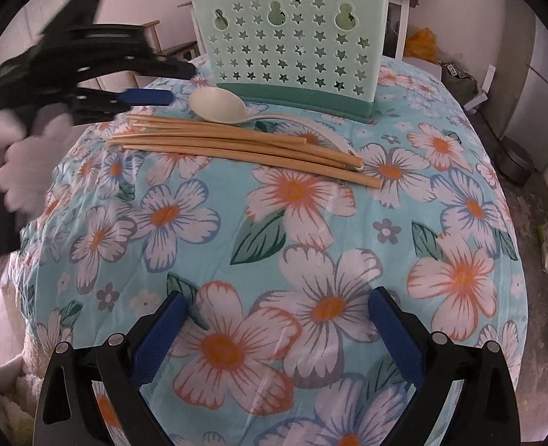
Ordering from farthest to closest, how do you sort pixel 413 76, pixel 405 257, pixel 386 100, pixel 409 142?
pixel 413 76
pixel 386 100
pixel 409 142
pixel 405 257

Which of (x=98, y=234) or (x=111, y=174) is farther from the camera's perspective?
(x=111, y=174)

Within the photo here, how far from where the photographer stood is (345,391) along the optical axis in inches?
2.94

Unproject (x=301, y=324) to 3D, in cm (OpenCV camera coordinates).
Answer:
(1.3, 4.6, 9.6)

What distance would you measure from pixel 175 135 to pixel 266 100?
0.101 metres

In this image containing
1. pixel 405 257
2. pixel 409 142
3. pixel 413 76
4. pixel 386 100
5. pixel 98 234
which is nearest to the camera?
pixel 405 257

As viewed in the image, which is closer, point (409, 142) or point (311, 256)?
point (311, 256)

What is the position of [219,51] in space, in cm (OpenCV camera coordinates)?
(-5.8, -18.1, 18.2)

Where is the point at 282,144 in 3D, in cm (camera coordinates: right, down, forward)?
(0.6, -5.5, 15.3)

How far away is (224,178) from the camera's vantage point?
0.148 m

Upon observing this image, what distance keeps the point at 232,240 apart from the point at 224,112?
13.8cm

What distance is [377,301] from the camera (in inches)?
3.56

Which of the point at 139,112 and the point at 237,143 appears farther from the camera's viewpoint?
the point at 139,112

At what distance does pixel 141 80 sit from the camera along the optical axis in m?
1.175

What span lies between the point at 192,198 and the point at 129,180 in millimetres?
74

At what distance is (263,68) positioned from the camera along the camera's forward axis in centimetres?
18.6

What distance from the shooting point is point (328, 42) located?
13.9cm

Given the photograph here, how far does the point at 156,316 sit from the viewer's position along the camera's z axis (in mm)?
80

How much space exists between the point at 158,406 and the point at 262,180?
147 millimetres

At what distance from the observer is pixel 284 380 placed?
0.081m

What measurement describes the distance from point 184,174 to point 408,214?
0.509 feet

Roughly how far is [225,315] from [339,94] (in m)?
0.201

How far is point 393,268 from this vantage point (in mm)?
106
